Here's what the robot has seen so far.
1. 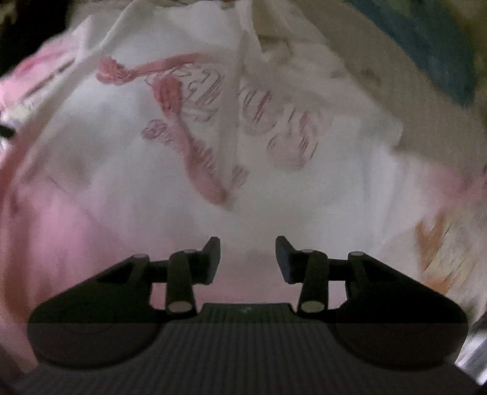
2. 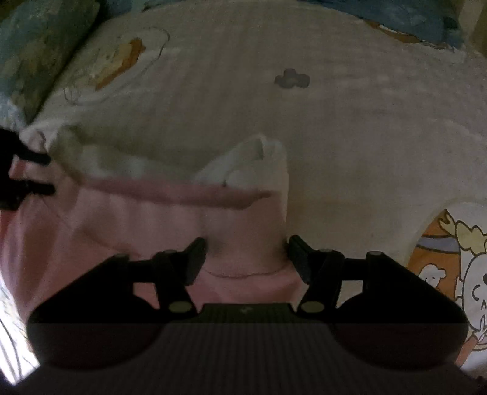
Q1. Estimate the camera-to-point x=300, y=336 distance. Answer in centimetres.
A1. Maybe 4.8 centimeters.

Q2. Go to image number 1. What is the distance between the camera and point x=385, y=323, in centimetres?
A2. Somewhere near 4.8 centimeters.

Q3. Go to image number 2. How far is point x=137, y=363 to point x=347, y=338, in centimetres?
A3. I get 5.0 centimeters.

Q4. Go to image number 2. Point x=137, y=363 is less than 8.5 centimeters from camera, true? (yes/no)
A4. Yes

